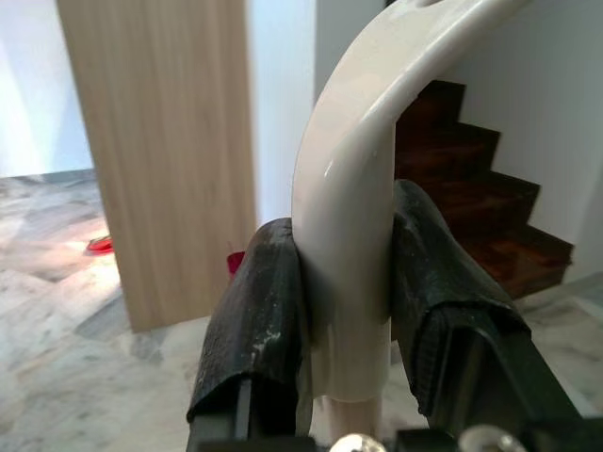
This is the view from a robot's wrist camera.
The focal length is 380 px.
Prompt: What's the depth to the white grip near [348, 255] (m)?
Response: 0.071 m

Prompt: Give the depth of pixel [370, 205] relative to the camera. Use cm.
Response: 6.8 cm

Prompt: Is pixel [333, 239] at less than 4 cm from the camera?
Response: no

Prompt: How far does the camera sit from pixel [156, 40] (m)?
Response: 0.984 m

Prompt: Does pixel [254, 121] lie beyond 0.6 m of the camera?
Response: yes

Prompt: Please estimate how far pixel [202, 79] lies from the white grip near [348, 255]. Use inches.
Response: 43.5 in

